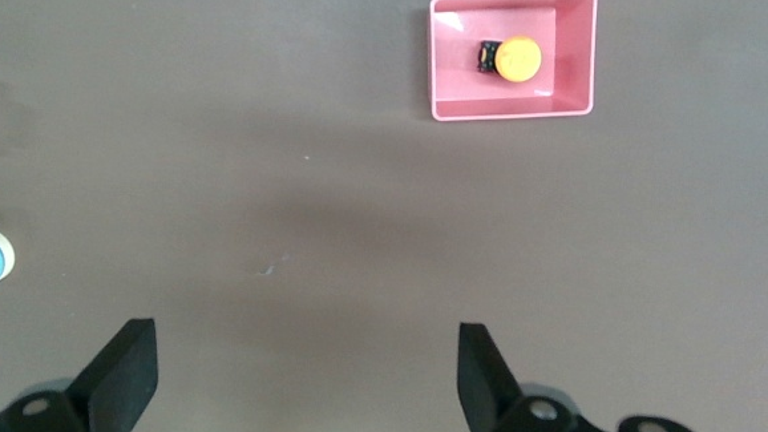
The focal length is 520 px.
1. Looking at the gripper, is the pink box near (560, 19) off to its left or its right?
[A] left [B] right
B
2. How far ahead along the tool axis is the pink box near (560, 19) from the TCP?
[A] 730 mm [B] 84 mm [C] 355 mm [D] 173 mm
C
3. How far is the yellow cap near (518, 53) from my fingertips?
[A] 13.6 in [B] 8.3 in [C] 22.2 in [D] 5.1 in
A
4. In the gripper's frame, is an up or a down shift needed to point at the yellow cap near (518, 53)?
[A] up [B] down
A
